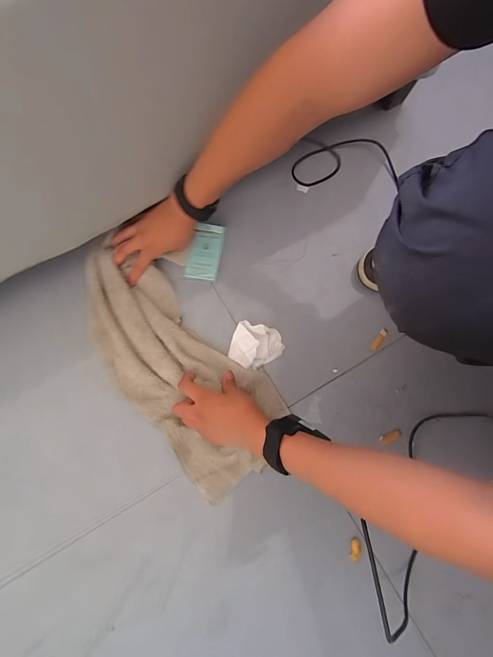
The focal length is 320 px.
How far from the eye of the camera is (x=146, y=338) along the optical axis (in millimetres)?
530

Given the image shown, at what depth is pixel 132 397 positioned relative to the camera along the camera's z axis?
1.732 feet

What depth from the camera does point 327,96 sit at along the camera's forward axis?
0.268 meters

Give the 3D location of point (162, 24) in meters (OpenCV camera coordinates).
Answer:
(-0.082, -0.297, 0.304)

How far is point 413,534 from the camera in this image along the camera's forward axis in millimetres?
272

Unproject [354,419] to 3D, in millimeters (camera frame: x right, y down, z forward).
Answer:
(178, 151, 524)

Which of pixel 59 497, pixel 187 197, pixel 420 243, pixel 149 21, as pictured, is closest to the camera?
pixel 420 243

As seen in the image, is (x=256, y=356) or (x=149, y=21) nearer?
(x=149, y=21)

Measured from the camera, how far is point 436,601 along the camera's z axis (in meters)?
0.516

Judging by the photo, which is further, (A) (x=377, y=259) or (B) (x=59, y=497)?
(B) (x=59, y=497)

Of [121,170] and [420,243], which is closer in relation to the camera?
[420,243]

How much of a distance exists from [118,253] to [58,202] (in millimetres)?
126

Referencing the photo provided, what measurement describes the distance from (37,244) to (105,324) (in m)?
0.156

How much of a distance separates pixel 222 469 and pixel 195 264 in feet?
1.165

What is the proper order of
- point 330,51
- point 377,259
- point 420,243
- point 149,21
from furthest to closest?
point 149,21 → point 330,51 → point 377,259 → point 420,243

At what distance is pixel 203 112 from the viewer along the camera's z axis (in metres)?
0.408

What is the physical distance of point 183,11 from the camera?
11.72 inches

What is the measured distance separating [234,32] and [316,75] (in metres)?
0.139

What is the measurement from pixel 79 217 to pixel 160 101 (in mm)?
208

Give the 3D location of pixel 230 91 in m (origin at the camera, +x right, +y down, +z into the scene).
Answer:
(-0.020, -0.294, 0.387)

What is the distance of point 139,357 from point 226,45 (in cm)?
43.4

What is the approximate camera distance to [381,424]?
52.6cm

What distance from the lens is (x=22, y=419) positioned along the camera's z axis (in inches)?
22.53
